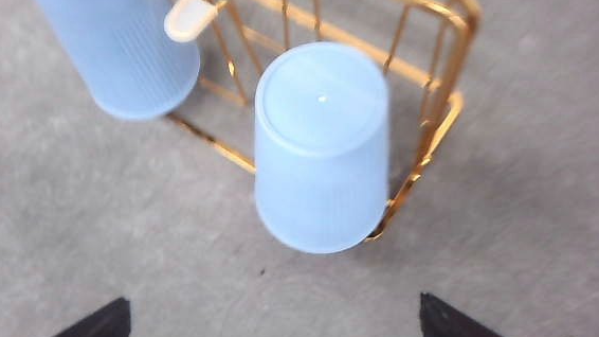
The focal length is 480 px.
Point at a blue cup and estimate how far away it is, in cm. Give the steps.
Pixel: (322, 95)
Edge pixels: (255, 147), (387, 147)
Span in pixels = 387 - 255 = 132 px
Physical span ≈ 6.0 cm
Depth = focal length × physical span / span in pixels = 480 × 6.0 / 132 = 21.8 cm
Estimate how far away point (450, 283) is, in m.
0.312
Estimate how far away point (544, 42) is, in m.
0.352
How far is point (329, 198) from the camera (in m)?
0.227
